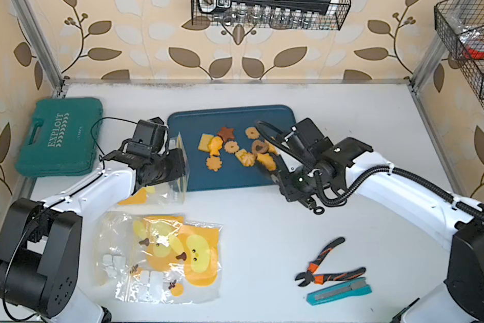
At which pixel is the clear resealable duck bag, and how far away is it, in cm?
(170, 193), 91.2 cm
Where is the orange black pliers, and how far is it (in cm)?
(311, 276), 83.6 cm
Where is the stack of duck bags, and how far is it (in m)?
(155, 259), 0.854 m
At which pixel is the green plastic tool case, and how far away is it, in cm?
(63, 134), 103.6 cm
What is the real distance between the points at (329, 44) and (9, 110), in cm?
94.2
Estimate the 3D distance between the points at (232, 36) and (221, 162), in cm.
38.4
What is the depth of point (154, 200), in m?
0.919
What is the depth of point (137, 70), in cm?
123.8
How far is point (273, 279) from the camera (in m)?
0.839
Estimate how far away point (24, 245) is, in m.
0.503
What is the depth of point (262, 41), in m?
1.152
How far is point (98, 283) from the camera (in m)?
0.817
